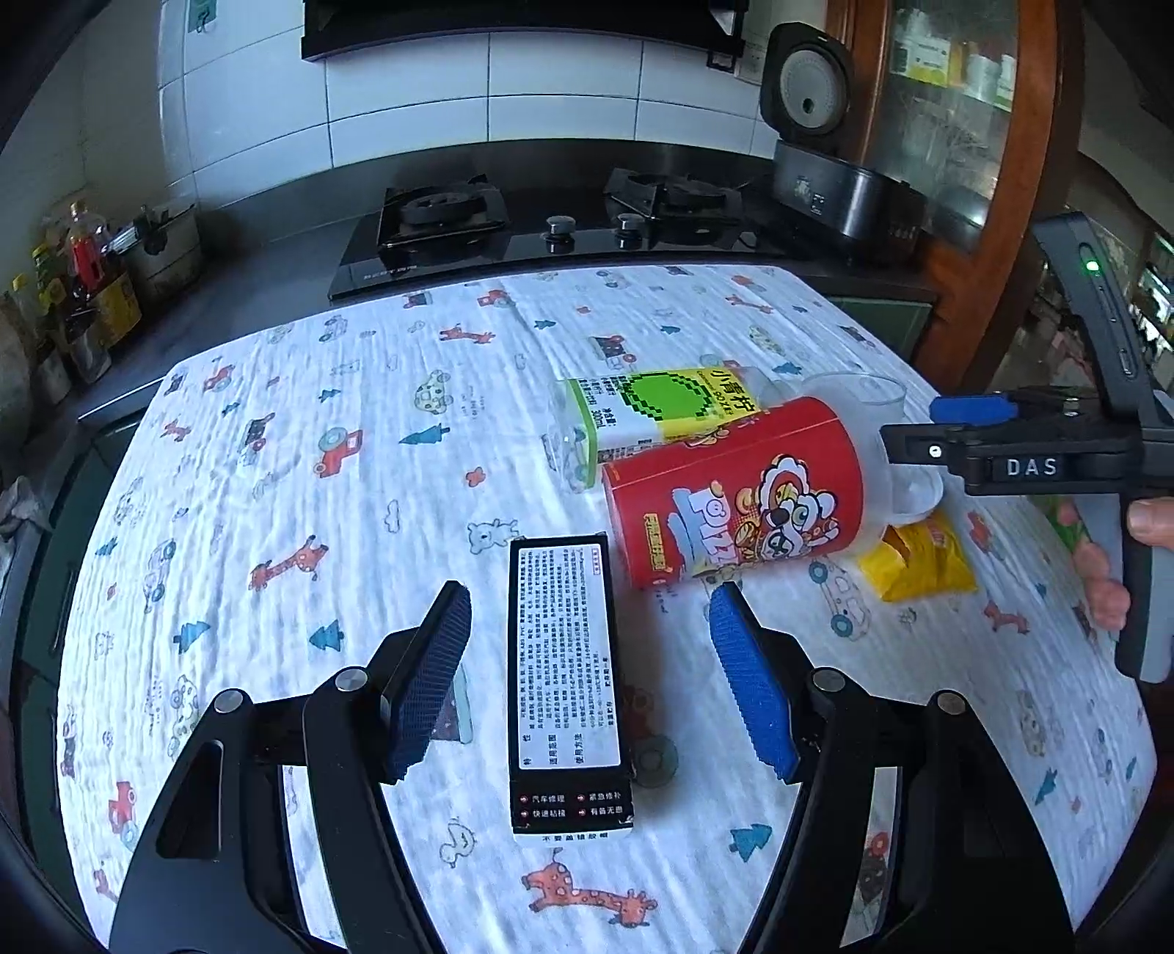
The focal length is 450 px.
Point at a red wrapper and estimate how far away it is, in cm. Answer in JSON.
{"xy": [772, 485], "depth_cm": 16.8}
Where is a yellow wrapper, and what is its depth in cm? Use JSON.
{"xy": [915, 561], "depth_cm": 19.1}
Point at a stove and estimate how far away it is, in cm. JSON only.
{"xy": [454, 230], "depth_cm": 57.9}
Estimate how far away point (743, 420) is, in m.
0.19
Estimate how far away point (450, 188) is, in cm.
63.4
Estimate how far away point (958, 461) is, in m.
0.14
